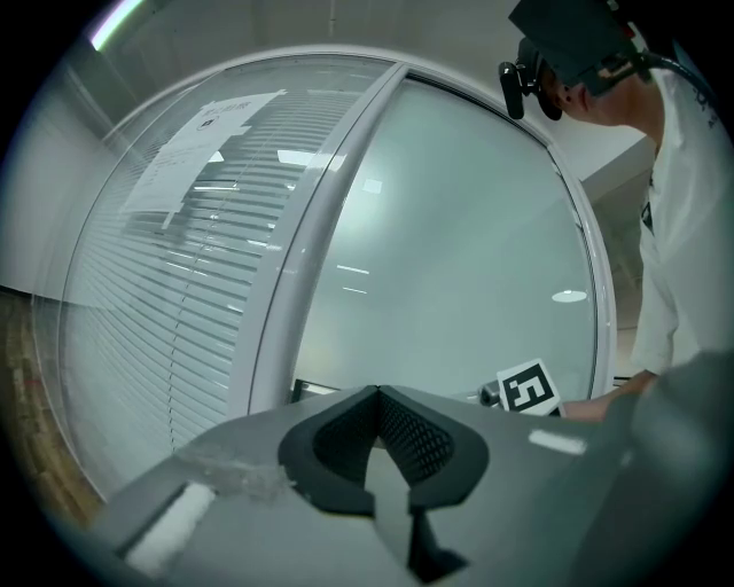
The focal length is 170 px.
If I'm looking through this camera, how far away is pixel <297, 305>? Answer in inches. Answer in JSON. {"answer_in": 7.9}
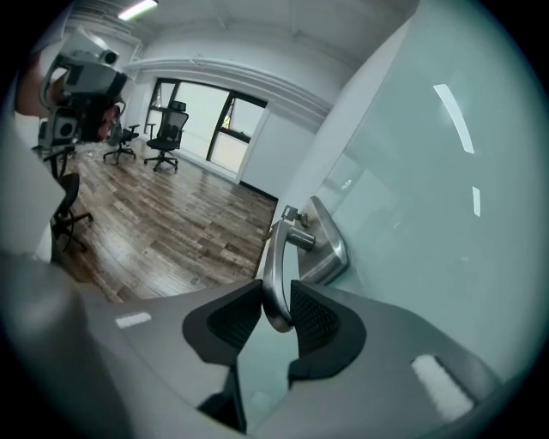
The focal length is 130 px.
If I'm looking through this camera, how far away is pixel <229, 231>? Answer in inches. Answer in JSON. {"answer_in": 56.9}
